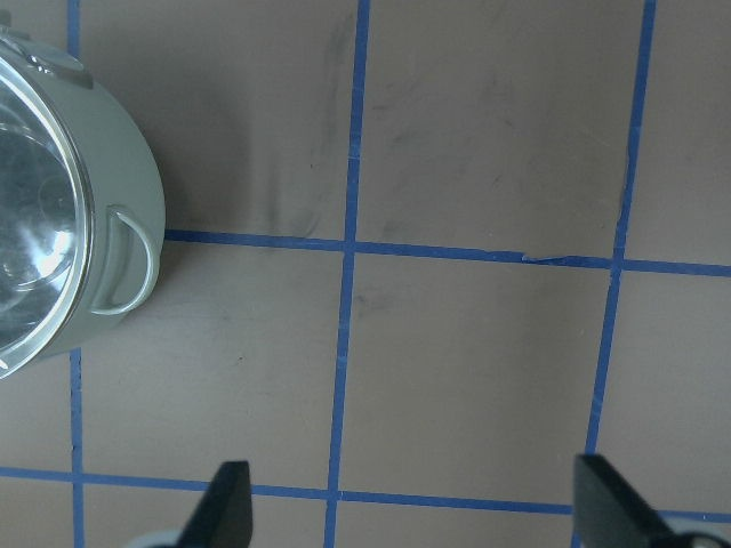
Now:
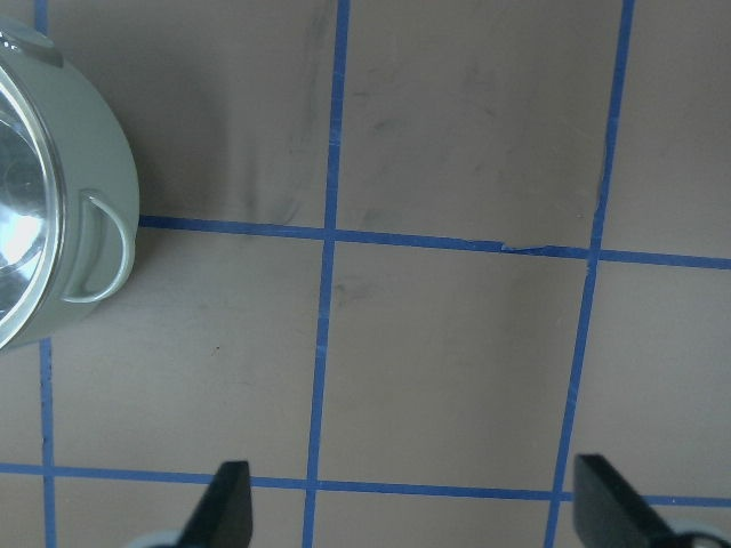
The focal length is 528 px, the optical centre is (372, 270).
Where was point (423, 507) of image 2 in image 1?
[445, 520]
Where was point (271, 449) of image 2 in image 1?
[293, 459]
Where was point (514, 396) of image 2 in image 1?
[537, 408]
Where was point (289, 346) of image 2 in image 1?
[310, 357]
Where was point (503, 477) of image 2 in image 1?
[526, 491]
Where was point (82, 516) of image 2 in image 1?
[110, 523]
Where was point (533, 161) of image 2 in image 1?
[553, 171]
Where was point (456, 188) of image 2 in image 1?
[475, 199]
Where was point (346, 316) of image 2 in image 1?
[366, 327]
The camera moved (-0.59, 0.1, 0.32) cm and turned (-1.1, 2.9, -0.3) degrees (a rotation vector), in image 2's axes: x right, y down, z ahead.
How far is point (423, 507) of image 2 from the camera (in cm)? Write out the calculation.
In image 1: (445, 520)
Lens distortion: small
Without the rotation = (445, 520) rotated by (1.1, -2.9, 0.3) degrees = (416, 507)
Disparity in x = 416 - 423 = -7 px, too small to triangulate
Depth by eye ≈ 50.4 cm
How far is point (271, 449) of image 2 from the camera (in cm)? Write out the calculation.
In image 1: (293, 459)
Lens distortion: small
Without the rotation = (293, 459) rotated by (1.1, -2.9, 0.3) degrees = (265, 449)
Disparity in x = 265 - 271 = -6 px, too small to triangulate
Depth by eye ≈ 48.9 cm
